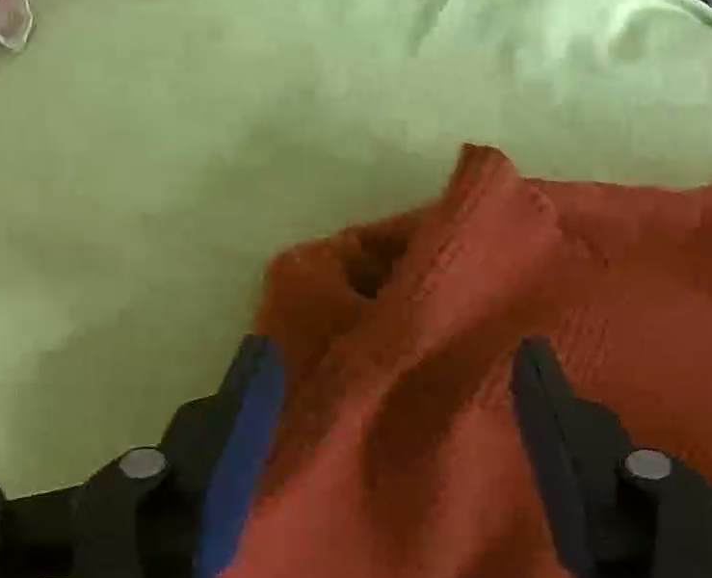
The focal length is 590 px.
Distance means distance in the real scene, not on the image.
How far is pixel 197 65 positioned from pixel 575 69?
139 mm

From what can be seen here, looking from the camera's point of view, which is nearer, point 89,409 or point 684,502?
point 684,502

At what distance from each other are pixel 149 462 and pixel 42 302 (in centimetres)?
11.3

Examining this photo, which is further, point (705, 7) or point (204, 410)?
point (705, 7)

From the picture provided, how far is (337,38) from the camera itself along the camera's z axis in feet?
0.648

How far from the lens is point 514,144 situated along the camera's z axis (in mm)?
192

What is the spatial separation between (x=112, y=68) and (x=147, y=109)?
2.3 cm

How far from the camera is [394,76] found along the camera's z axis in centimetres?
19.7

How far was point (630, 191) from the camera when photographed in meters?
0.177

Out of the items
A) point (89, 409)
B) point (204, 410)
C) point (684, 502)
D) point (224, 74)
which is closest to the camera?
point (684, 502)

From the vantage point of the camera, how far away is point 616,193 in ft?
0.578

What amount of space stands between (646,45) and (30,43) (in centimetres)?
24.2

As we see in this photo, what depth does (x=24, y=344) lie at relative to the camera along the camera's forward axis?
0.541 ft

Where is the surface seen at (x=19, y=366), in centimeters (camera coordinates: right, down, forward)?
(-10.3, 2.7, 16.2)

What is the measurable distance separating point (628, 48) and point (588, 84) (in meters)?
0.027

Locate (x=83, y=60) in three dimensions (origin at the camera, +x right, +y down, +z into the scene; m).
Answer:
(-0.100, -0.078, 0.188)

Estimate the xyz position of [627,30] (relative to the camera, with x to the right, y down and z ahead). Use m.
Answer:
(0.108, -0.100, 0.203)

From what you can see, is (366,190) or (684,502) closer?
(684,502)

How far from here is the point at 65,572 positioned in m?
0.072

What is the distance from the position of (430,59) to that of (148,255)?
117mm

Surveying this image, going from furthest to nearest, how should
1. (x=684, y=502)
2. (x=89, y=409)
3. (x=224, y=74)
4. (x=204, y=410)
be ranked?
(x=224, y=74) > (x=89, y=409) > (x=204, y=410) > (x=684, y=502)

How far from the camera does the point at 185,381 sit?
16.5cm

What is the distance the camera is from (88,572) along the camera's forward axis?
0.061 metres
